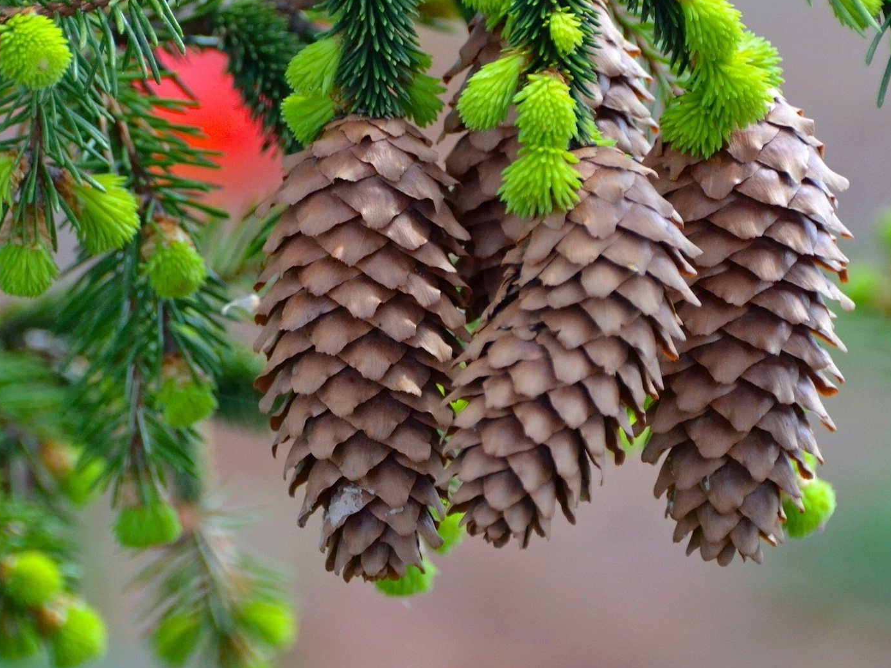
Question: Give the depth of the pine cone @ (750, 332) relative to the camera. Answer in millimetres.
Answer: Roughly 348 millimetres.

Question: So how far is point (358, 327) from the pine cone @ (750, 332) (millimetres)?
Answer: Just about 82 millimetres.

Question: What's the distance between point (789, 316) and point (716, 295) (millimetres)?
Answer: I'd say 16 millimetres.

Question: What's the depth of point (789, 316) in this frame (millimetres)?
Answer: Around 346 millimetres.

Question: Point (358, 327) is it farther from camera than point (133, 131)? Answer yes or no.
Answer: No.

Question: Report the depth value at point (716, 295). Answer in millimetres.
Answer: Depth: 352 millimetres.

